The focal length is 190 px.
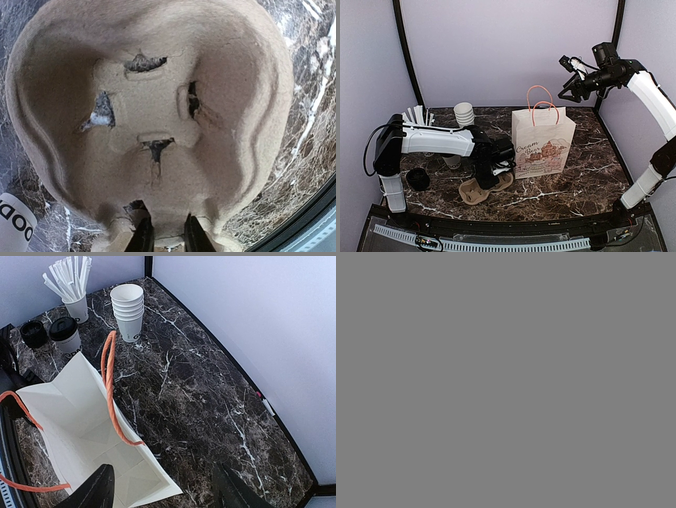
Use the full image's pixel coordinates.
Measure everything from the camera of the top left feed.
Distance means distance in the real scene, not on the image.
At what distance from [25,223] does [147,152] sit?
183 millimetres

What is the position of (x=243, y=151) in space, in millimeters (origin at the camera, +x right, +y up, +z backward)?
(32, -11, -73)

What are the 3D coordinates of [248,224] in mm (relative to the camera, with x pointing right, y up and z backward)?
(76, -92, -144)

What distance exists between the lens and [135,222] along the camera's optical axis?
0.273 feet

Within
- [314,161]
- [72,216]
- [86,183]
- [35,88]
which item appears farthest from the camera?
[72,216]

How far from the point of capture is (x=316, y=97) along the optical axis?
0.305 feet

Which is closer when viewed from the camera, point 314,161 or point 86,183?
point 86,183

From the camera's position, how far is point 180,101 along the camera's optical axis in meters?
0.09

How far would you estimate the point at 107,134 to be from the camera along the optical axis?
10.3 centimetres

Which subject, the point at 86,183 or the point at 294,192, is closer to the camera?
the point at 86,183

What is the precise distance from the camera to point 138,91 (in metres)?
0.09

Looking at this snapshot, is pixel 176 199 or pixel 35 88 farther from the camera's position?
pixel 176 199

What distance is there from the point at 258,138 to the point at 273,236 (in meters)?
0.17

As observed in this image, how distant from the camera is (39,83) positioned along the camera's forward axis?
62mm

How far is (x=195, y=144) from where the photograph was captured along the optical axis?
0.10m

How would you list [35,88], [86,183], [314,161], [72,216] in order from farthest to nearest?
1. [72,216]
2. [314,161]
3. [86,183]
4. [35,88]

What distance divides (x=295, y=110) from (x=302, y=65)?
0.095 ft

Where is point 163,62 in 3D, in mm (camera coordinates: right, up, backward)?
(-2, 31, -86)

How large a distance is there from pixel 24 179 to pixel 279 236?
0.905ft

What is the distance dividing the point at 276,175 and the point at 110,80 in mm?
131

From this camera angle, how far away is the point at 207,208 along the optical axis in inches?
3.31

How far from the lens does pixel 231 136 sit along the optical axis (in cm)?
7.7
